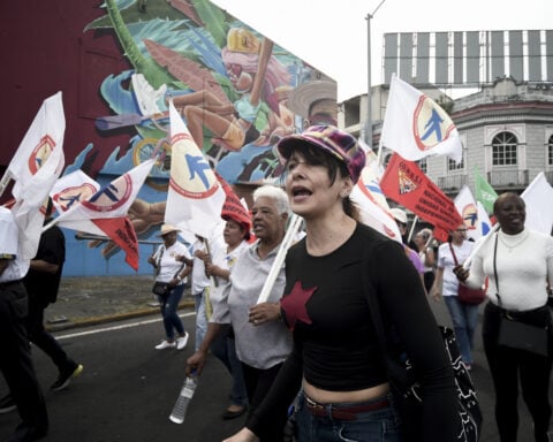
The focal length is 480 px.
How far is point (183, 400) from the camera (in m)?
2.920
